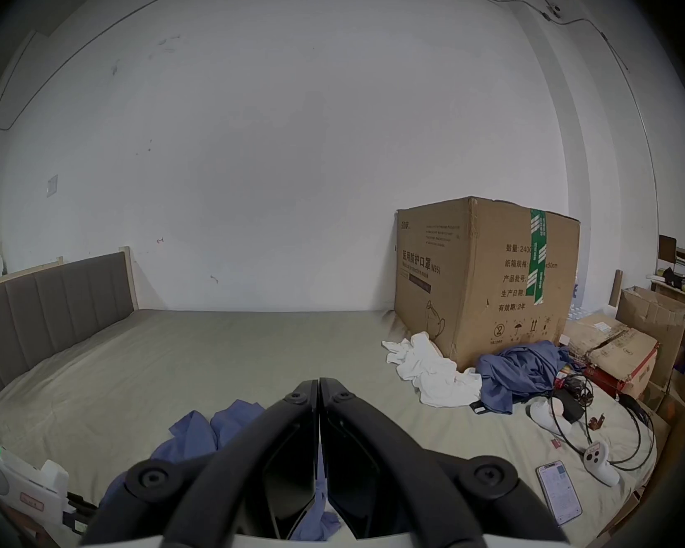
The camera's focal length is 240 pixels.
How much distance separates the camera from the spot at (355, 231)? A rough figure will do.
111 cm
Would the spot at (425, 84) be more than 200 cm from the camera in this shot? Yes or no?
no
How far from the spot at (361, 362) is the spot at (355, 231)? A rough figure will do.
63 cm
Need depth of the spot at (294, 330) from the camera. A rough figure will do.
92 cm
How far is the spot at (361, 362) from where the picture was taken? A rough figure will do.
69 cm
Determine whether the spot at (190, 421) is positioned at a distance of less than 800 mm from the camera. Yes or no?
yes
